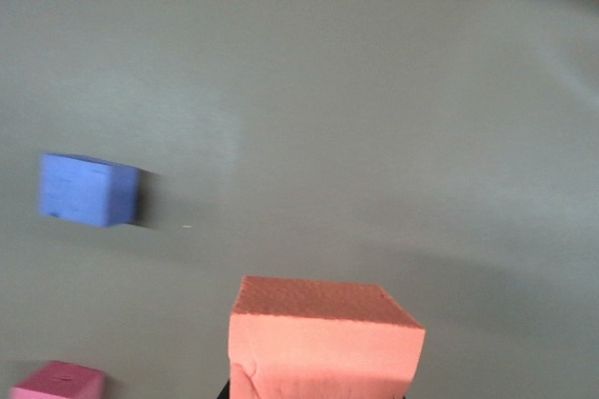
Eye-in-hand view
Prompt: Is the purple-blue cube's width under 26 millimetres?
Response: No

Prompt: What depth would a depth sensor at the camera report for the orange block? Tell me briefly.
Response: Somewhere near 121 millimetres.

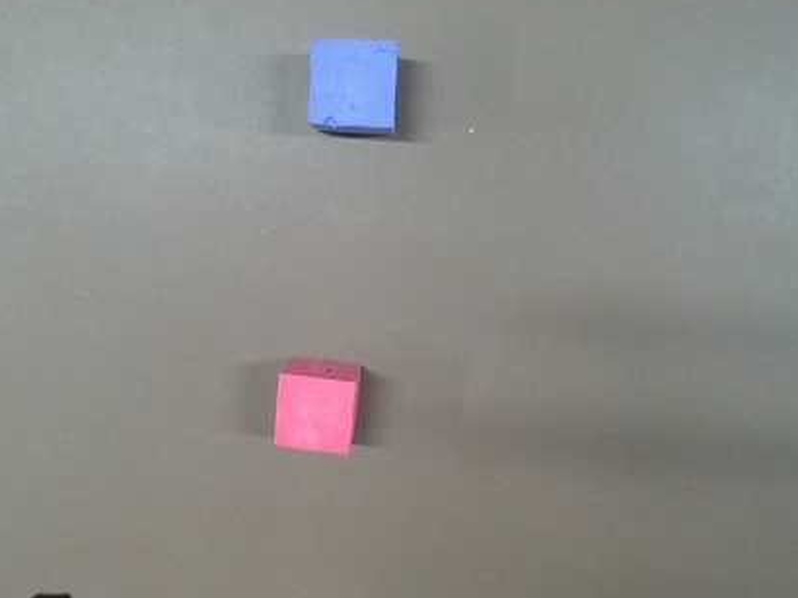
Prompt: Is the red-pink cube at column 320, row 406's width under 100 millimetres?
Response: Yes

Prompt: What depth would a depth sensor at the camera report for the purple-blue cube at column 355, row 86? Tell me briefly.
Response: Somewhere near 530 millimetres.

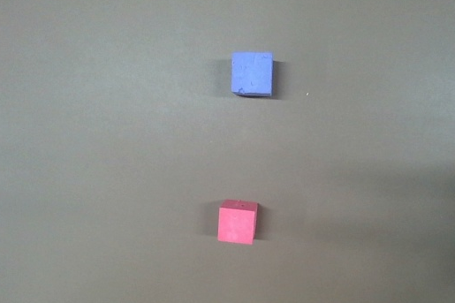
Prompt: What depth would a depth sensor at the camera report for the purple-blue cube at column 252, row 73? Tell me briefly.
Response: Somewhere near 517 millimetres.

